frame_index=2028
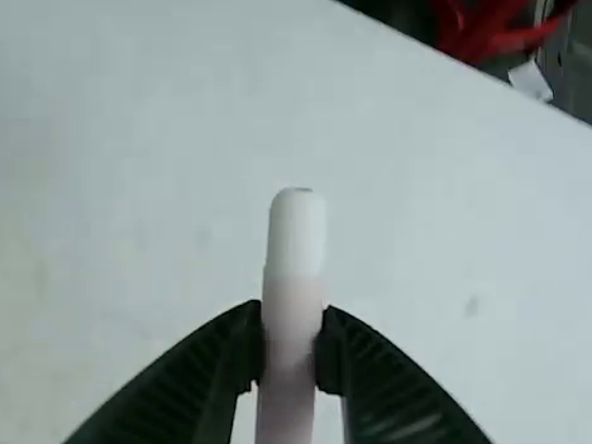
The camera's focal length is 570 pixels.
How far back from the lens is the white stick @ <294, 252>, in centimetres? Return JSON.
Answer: {"estimate_cm": 13.4}
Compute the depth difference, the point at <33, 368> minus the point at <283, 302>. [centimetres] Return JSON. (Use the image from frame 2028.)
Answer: {"estimate_cm": 16.2}
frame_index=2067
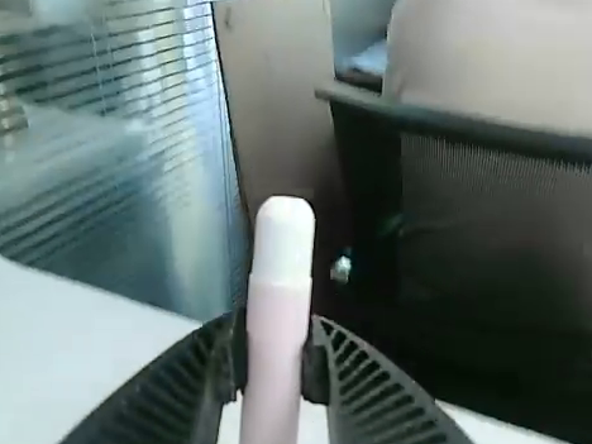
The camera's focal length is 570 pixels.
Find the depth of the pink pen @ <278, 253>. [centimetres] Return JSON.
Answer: {"estimate_cm": 13.0}
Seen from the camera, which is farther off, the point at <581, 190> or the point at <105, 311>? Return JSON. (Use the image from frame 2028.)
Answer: {"estimate": "point at <581, 190>"}
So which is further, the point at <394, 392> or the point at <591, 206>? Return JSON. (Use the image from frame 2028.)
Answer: {"estimate": "point at <591, 206>"}
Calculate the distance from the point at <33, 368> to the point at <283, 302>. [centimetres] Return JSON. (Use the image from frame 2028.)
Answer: {"estimate_cm": 21.6}
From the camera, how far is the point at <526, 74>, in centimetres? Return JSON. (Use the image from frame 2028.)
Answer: {"estimate_cm": 137.4}
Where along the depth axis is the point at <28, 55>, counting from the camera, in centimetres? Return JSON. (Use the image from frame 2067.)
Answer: {"estimate_cm": 77.3}
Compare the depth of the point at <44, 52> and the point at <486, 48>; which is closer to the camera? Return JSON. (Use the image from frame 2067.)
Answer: {"estimate": "point at <486, 48>"}
